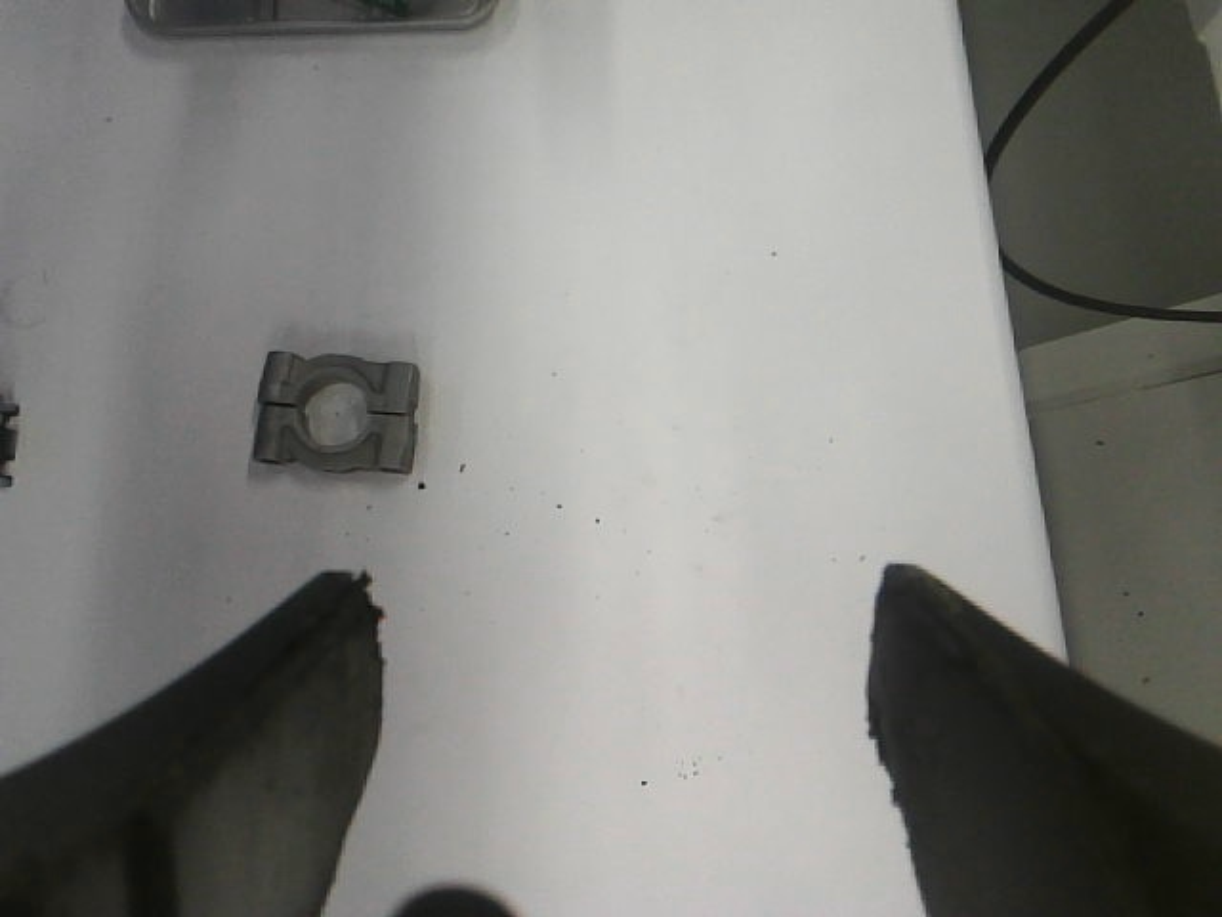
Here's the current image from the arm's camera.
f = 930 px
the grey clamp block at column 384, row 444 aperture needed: 52 mm
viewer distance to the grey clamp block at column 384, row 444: 314 mm
